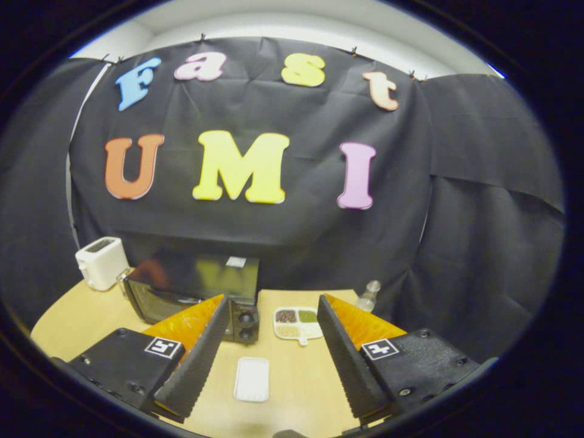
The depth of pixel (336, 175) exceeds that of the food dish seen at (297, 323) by 23 cm.
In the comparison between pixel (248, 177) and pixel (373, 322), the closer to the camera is pixel (373, 322).
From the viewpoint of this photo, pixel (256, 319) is 37 cm away.
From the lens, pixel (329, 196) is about 75 cm away.
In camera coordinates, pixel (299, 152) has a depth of 72 cm.
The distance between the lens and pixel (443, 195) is 72 cm.
